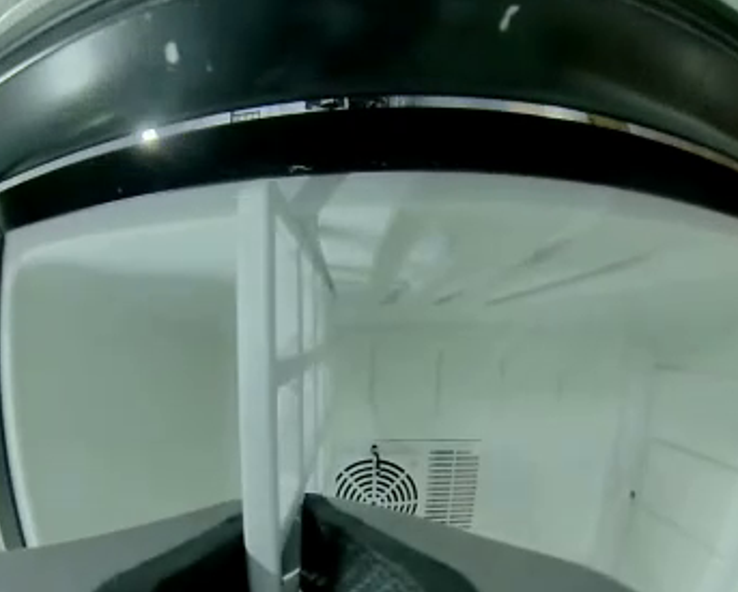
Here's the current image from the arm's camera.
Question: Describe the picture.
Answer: A wrist camera looks into a white, empty-looking chest freezer or fridge with a dark rim, an upright white divider and vents on the far wall.

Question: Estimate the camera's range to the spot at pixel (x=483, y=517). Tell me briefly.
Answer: Close to 10.9 inches.

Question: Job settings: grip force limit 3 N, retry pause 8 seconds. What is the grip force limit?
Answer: The grip force limit is 3 N.

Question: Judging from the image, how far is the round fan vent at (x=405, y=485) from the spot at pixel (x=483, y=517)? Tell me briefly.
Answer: The distance is about 3.5 inches.

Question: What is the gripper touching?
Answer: Possibly the white upright panel, but it's hard to tell.

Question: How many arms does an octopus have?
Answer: An octopus has eight arms.

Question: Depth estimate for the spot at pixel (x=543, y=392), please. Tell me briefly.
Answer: The depth is 11.6 inches.

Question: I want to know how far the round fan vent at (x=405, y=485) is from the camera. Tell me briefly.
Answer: Approximately 11.0 inches.

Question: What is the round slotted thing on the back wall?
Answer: It is a round vent grille, like a fan cover.

